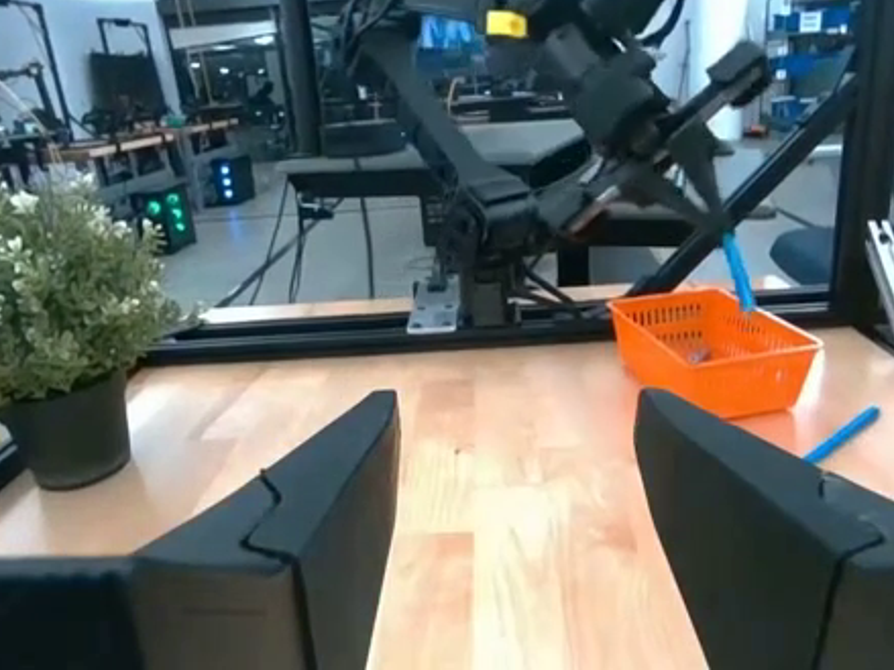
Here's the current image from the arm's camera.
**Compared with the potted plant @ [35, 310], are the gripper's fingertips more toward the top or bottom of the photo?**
bottom

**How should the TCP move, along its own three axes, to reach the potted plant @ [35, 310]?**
left by 26.7 cm, down by 7.9 cm and forward by 27.0 cm

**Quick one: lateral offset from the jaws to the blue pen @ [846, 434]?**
right by 25.8 cm

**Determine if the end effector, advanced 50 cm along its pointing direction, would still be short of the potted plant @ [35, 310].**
no

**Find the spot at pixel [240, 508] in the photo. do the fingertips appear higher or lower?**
higher

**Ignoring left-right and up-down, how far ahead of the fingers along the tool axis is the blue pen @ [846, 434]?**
about 30.7 cm

